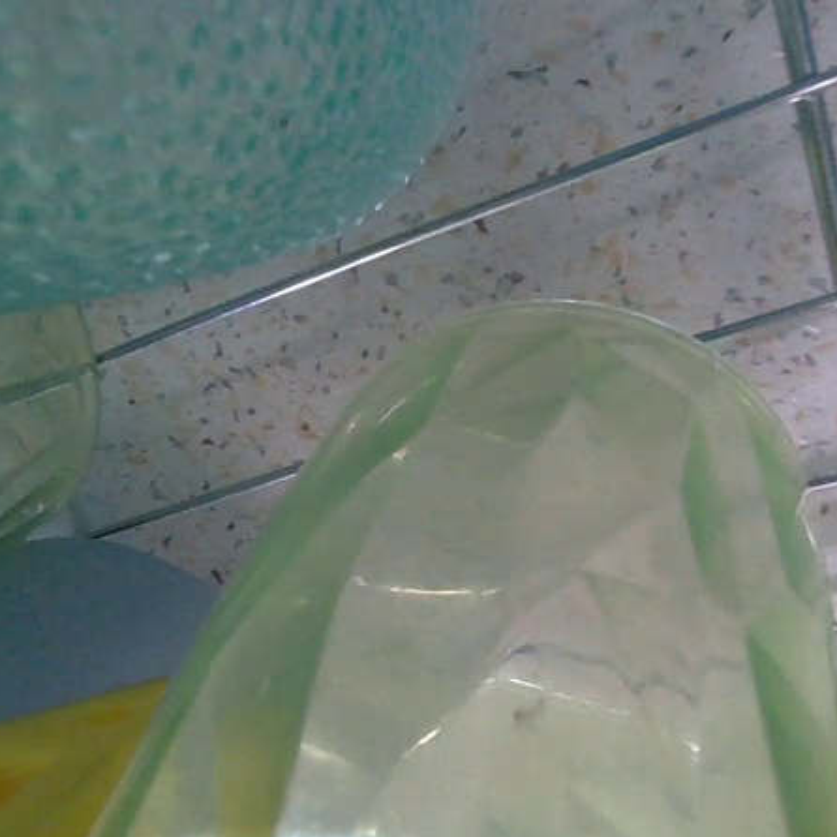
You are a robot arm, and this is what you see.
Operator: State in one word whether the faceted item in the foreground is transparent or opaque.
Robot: Transparent
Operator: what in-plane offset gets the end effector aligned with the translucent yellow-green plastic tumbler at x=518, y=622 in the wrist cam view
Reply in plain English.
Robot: Pointing the fingers straight at the translucent yellow-green plastic tumbler at x=518, y=622 calls for a shift of 0.1 inches to the right and 1.1 inches up.
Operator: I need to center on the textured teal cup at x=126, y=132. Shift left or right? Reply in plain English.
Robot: Relative to my fingers, the textured teal cup at x=126, y=132 is on my left.
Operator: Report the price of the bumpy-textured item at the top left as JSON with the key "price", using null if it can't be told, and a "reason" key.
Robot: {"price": null, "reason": "The photo does not show what the item cost."}
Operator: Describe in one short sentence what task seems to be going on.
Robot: The camera is close to several plastic cup-like items on a tiled surface, possibly to pick up or sort them.
